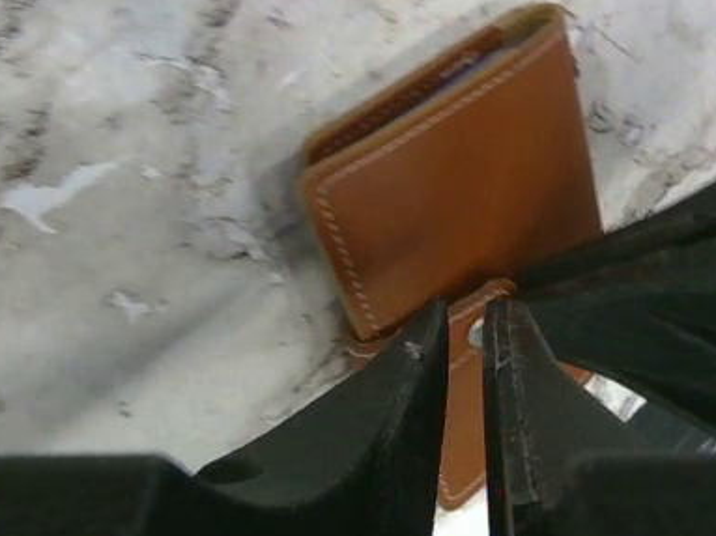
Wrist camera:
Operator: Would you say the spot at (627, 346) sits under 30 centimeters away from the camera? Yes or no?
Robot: Yes
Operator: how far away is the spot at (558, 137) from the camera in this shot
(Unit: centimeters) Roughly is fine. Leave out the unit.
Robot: 18
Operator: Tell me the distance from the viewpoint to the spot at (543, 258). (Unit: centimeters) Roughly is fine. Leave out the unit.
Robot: 19
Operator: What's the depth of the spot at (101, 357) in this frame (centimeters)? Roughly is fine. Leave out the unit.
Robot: 16
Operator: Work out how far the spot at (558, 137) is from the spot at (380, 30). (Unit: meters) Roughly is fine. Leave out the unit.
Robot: 0.05
